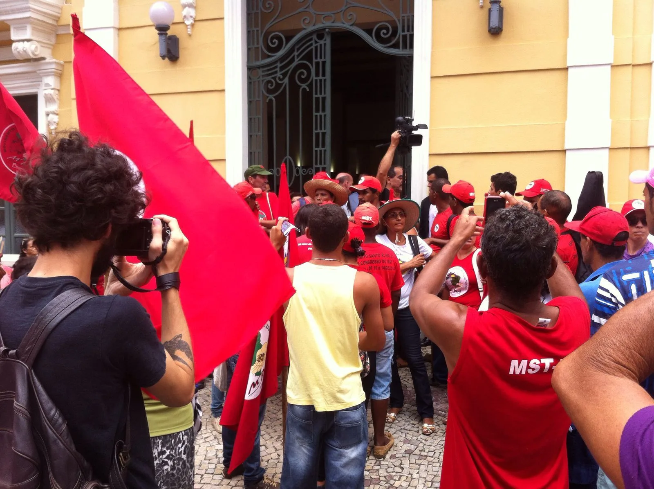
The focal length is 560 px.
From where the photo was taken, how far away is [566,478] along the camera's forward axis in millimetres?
2018

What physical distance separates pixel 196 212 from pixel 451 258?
1039 millimetres

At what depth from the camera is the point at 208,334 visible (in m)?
2.14

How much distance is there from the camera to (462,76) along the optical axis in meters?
6.78

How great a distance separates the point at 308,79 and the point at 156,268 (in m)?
7.59

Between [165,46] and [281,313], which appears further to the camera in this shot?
[165,46]

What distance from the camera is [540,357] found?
190 centimetres

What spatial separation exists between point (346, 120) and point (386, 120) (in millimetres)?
1185

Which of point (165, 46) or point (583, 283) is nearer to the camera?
point (583, 283)

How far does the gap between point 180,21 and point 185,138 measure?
6.23 m

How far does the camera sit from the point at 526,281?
194cm

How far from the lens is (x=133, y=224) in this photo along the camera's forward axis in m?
1.65

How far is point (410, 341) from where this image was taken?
482 centimetres

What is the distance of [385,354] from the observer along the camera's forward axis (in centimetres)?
442

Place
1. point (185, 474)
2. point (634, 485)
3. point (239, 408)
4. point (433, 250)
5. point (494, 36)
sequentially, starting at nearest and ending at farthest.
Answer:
point (634, 485)
point (185, 474)
point (239, 408)
point (433, 250)
point (494, 36)

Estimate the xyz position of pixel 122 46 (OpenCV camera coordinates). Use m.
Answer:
(-2.93, -2.85, 8.03)

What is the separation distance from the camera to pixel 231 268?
2223mm

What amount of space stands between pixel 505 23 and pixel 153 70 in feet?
15.6

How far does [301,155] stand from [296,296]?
5639 millimetres

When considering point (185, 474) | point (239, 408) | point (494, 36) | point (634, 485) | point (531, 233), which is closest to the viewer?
point (634, 485)

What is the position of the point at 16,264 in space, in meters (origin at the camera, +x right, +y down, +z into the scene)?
(-2.04, 0.13, 3.68)

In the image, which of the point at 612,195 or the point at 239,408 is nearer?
the point at 239,408

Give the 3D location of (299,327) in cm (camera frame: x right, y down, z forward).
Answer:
(-15, 44, 295)
